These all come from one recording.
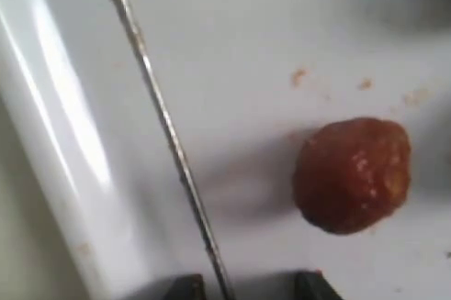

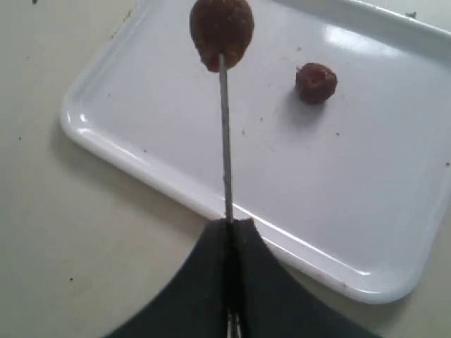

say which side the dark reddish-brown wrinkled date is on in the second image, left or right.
Right
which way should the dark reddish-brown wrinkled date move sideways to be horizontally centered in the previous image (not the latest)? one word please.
Left
